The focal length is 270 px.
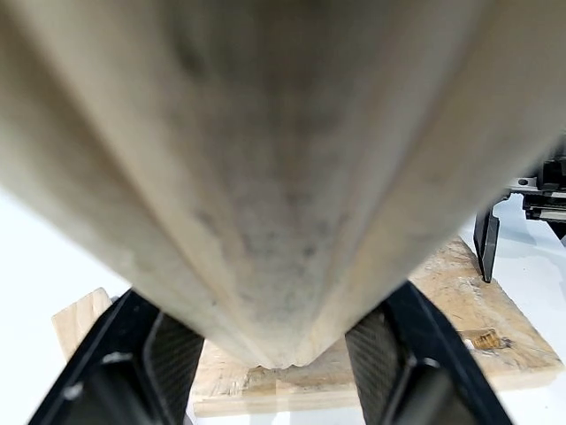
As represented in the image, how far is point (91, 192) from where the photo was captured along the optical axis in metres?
0.045

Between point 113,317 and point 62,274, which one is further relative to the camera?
point 62,274

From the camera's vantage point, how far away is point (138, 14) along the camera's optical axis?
1.53 inches

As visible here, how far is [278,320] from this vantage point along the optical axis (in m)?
0.067

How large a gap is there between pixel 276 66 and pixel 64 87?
33 mm

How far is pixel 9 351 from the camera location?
0.167m

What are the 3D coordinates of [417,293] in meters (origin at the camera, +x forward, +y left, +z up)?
(0.065, -0.032, -0.016)

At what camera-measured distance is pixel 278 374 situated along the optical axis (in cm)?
12.9

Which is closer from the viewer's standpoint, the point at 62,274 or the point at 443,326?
the point at 443,326

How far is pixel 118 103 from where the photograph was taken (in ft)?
0.138

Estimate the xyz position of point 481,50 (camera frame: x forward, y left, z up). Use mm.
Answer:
(41, -30, 27)

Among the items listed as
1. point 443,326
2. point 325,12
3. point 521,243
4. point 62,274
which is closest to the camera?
point 325,12

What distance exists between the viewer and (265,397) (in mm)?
129

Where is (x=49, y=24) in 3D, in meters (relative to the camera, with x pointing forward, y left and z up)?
(0.040, 0.036, 0.031)

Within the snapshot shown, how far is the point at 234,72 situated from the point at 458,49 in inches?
1.35

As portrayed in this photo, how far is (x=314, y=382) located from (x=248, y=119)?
0.131 m

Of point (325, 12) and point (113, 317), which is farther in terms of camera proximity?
point (113, 317)

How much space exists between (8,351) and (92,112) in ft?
0.708

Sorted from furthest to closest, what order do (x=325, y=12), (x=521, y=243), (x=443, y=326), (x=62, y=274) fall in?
1. (x=521, y=243)
2. (x=62, y=274)
3. (x=443, y=326)
4. (x=325, y=12)

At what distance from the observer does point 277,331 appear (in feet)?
0.232

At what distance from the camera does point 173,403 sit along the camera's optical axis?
64 mm
